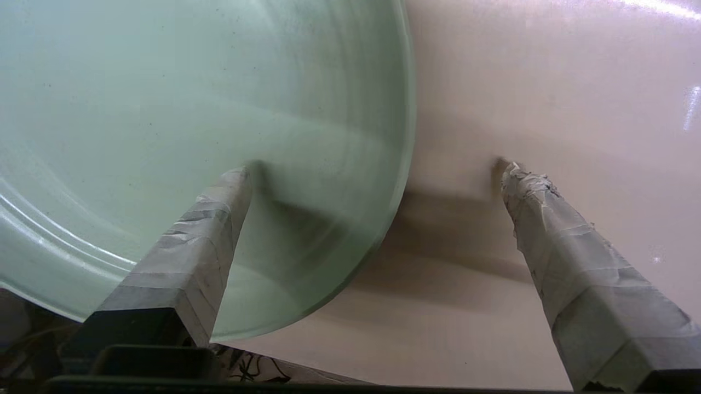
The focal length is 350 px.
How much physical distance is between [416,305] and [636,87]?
11.9 centimetres

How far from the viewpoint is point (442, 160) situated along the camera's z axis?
13.2 cm

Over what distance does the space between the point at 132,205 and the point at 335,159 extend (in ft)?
0.330

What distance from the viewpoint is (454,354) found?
0.594 ft

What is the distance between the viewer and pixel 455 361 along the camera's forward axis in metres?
0.184

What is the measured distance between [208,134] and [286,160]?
0.034 m

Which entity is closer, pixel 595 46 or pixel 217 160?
pixel 595 46

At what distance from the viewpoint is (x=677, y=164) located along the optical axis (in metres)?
0.124

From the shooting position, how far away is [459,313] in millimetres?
167

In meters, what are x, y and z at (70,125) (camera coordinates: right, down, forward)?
(-0.117, -0.031, 0.147)

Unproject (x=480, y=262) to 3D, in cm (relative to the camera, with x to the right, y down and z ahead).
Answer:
(5.6, 2.8, 15.3)

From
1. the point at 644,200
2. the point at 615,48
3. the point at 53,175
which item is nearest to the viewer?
the point at 615,48

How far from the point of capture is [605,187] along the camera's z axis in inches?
5.15

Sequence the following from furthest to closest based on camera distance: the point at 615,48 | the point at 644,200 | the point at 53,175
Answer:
the point at 53,175
the point at 644,200
the point at 615,48

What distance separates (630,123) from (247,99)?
0.444 ft

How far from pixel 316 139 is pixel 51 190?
12.8cm

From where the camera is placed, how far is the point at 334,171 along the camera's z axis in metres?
0.135

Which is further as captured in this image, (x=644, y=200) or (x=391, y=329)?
(x=391, y=329)

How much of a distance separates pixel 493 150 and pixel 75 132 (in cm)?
17.0

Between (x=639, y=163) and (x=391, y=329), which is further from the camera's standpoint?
(x=391, y=329)

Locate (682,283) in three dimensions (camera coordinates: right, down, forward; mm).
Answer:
(140, 35, 148)

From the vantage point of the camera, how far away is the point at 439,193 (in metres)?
0.139

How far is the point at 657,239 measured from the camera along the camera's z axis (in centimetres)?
13.9
